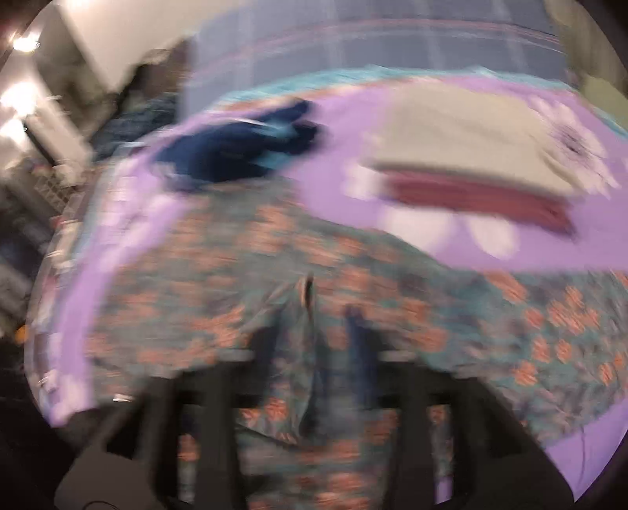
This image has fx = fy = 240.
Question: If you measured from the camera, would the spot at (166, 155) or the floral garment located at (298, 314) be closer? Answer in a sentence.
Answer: Of the spot at (166, 155) and the floral garment located at (298, 314), the one in front from the camera's view is the floral garment located at (298, 314).

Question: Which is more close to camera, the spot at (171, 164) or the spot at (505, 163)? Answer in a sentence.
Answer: Weighing the spot at (171, 164) against the spot at (505, 163) for camera distance, the nearer is the spot at (505, 163).

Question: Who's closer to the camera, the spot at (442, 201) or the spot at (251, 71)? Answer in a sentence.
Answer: Comparing the spot at (442, 201) and the spot at (251, 71), the smaller distance from the camera belongs to the spot at (442, 201).

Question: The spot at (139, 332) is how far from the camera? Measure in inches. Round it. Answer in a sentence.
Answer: The camera is separated from the spot at (139, 332) by 9 inches.

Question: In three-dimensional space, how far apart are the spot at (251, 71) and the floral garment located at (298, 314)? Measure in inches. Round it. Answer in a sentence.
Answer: Between the spot at (251, 71) and the floral garment located at (298, 314), the distance is 32 inches.

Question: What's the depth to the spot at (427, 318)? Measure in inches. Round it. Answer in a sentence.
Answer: The distance from the camera to the spot at (427, 318) is 6 inches.

